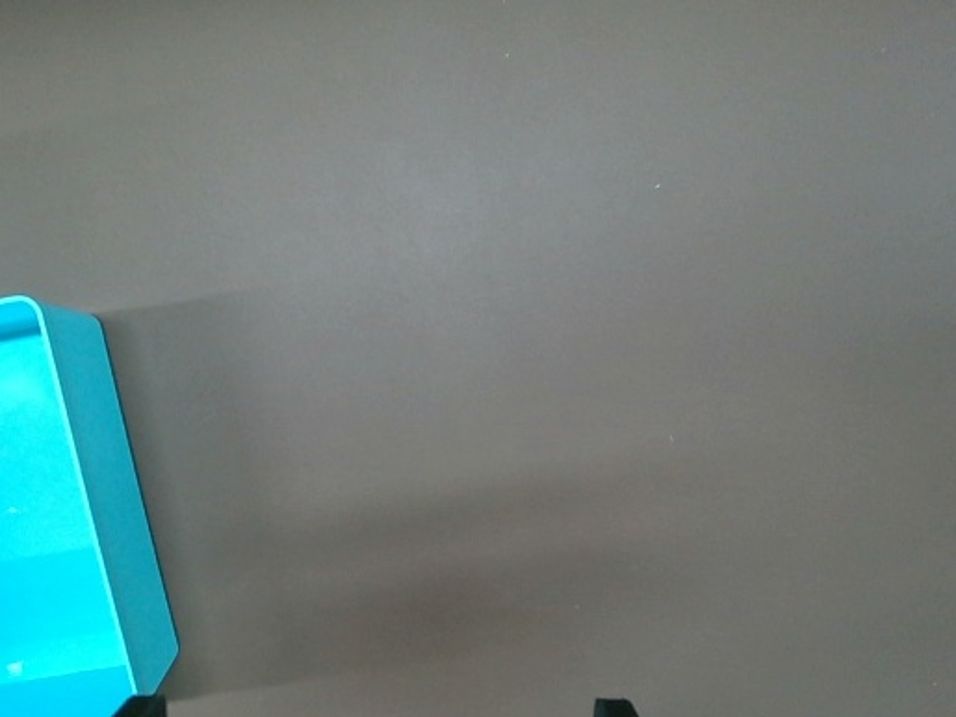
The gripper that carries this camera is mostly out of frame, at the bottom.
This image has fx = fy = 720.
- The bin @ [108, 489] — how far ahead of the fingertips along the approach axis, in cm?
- around 36.6 centimeters
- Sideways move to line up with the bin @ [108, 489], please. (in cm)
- 22.7 centimeters to the left
